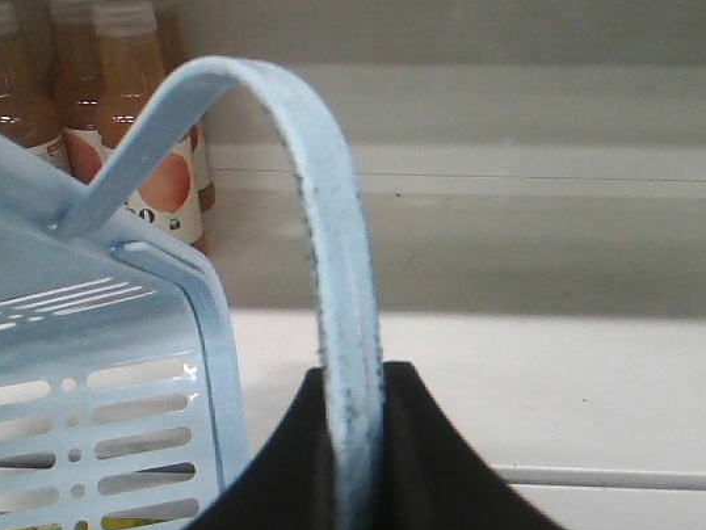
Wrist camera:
The segment joining the light blue slotted plastic basket at pixel column 72, row 404 and point column 163, row 497 has a length of six centimetres.
Looking at the light blue slotted plastic basket at pixel column 72, row 404 and point column 276, row 430, the one further back is the light blue slotted plastic basket at pixel column 72, row 404.
The depth of point column 394, row 470 is nine centimetres.
